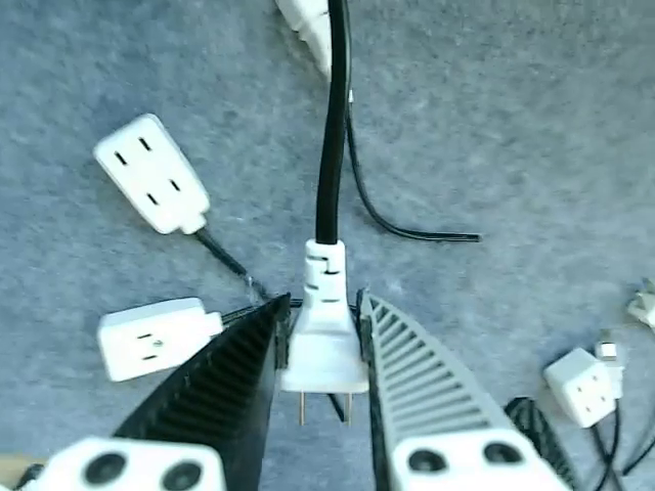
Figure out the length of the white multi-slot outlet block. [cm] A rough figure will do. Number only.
5
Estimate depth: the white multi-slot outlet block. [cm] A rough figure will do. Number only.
21
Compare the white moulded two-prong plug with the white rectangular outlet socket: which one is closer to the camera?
white moulded two-prong plug
